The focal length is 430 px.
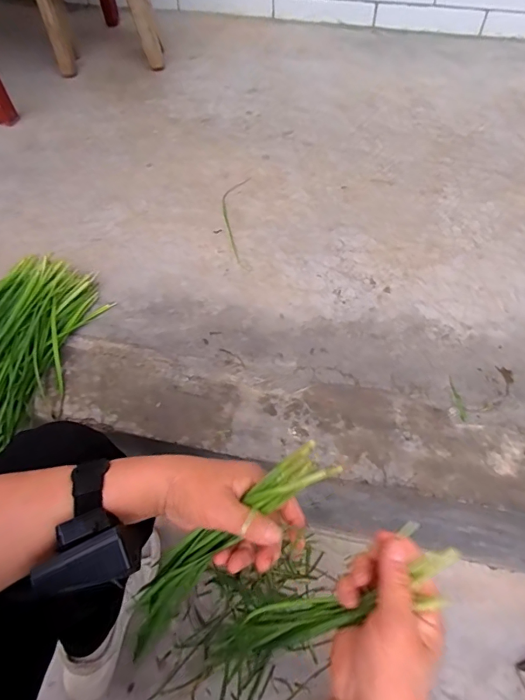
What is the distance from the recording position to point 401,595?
28.5 centimetres

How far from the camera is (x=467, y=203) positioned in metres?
0.726

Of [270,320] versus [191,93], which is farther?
[191,93]

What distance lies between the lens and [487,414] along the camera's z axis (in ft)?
1.711

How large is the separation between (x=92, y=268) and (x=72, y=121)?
44.8 centimetres

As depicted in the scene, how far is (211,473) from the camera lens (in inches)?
13.63

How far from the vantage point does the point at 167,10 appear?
47.24 inches

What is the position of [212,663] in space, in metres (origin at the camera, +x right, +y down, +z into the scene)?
(-0.075, 0.472, 0.700)

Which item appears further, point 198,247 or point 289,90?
point 289,90

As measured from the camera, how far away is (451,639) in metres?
0.700

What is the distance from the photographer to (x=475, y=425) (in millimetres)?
516

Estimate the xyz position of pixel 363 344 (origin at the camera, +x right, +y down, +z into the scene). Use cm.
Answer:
(14.0, -1.0, 58.6)

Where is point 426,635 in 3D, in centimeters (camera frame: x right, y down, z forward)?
(10.4, 17.9, 28.4)

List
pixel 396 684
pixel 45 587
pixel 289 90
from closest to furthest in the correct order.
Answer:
pixel 396 684, pixel 45 587, pixel 289 90

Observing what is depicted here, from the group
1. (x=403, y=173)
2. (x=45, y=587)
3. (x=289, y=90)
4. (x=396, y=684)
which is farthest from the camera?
(x=289, y=90)

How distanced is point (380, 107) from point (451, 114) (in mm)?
154

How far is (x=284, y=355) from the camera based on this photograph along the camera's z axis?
22.83 inches

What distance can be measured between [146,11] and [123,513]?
1099 millimetres

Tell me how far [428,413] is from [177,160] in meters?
0.640

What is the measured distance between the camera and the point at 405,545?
30.6 centimetres

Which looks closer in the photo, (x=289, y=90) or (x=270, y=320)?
(x=270, y=320)

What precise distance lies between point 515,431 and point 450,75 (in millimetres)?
919

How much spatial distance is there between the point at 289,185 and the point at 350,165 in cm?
13.9
